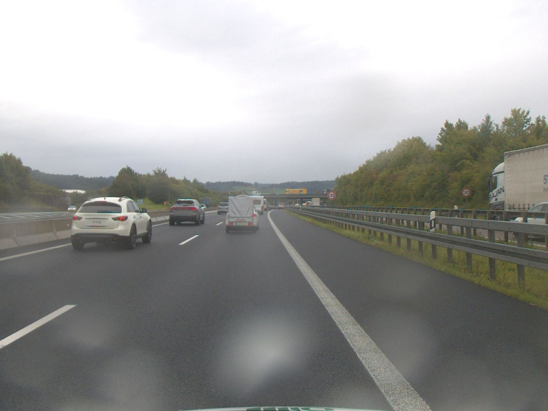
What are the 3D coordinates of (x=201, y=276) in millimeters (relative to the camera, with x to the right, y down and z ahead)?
(-1516, 1417, 11617)

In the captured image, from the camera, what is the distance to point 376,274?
479 inches

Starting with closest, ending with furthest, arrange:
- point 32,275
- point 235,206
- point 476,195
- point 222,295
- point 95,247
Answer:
point 222,295
point 32,275
point 95,247
point 235,206
point 476,195

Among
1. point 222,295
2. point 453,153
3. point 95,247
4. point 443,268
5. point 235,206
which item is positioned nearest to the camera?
point 222,295

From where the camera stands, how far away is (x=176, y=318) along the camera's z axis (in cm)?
733

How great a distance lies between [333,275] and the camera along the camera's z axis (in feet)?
39.1

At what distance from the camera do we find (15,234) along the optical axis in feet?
57.4

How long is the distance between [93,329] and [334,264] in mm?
8409

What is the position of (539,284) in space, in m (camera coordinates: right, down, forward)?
(5.41, 1.53, 11.42)

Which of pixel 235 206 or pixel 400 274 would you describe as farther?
pixel 235 206

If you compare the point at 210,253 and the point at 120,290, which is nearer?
the point at 120,290

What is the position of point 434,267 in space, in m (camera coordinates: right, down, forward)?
(3.94, 1.45, 13.74)

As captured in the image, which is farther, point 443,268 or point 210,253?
point 210,253

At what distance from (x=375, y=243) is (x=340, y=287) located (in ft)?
36.1

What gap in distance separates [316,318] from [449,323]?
1.72 m

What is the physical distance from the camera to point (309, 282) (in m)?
10.9

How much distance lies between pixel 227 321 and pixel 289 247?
11.8m

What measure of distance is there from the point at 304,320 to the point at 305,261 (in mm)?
7270

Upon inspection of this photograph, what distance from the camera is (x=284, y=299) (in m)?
8.89

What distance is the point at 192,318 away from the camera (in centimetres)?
741

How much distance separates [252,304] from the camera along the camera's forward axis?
837 cm

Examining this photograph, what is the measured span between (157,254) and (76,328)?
948 cm

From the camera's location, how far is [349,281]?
35.9ft
